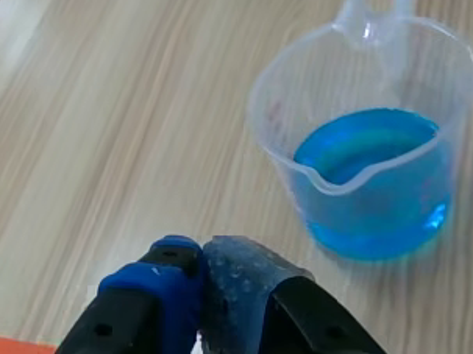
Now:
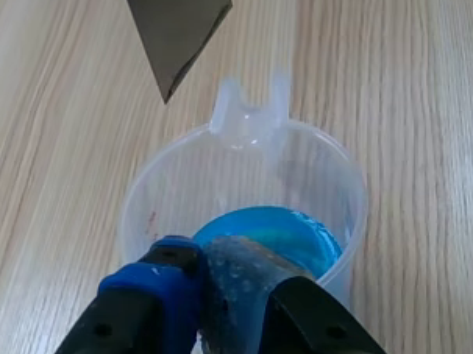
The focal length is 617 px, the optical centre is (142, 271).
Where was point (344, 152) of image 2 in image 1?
[461, 39]
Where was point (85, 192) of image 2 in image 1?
[210, 108]
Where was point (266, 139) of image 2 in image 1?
[387, 37]
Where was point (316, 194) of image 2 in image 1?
[431, 91]
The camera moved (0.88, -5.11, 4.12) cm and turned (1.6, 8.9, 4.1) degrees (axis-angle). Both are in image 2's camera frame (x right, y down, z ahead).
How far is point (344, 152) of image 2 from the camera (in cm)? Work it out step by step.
Match in image 1: (461, 39)
Lens distortion: small
With the camera's turn undone = (461, 39) rotated by (-1.6, -8.9, -4.1) degrees = (330, 55)
Shift in y = 55 − 152 = -97 px
Pixels from centre = 55 − 271 = -216 px
Depth = (focal length × move down − pixels from centre × move ahead) / shift = (617 × (-5.11) − (-216) × 4.12) / (-97) = (-3152.87 − (-889.92)) / (-97) = -2262.95 / (-97) = 23.3 cm
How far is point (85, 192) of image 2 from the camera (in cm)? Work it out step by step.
Match in image 1: (210, 108)
Lens distortion: small
With the camera's turn undone = (210, 108) rotated by (-1.6, -8.9, -4.1) degrees = (103, 126)
Shift in y = 126 − 192 = -66 px
Pixels from centre = 126 − 271 = -145 px
Depth = (focal length × move down − pixels from centre × move ahead) / shift = (617 × (-5.11) − (-145) × 4.12) / (-66) = (-3152.87 − (-597.4)) / (-66) = -2555.47 / (-66) = 38.7 cm
